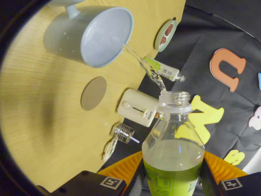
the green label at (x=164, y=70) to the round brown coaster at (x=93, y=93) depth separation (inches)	3.7
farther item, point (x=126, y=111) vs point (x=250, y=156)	point (x=250, y=156)
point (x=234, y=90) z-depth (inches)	24.4
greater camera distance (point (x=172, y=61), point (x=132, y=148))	point (x=132, y=148)
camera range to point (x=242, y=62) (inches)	22.0
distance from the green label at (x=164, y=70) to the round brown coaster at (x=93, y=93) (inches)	12.1
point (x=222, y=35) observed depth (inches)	22.0
